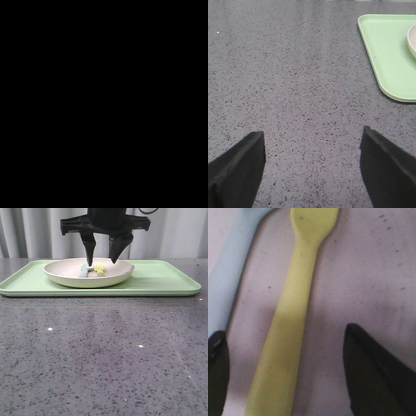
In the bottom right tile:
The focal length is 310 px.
Give me the side offset to the fork at column 316, row 225, measured from the fingertips. -> 14 mm right.
What's the forward offset of the fork at column 316, row 225 from the fingertips along the tool axis? -> 63 mm.
How far is the fork at column 316, row 225 from the tool's pointing line, up or down, in the wrist camera image? -> 34 mm up.
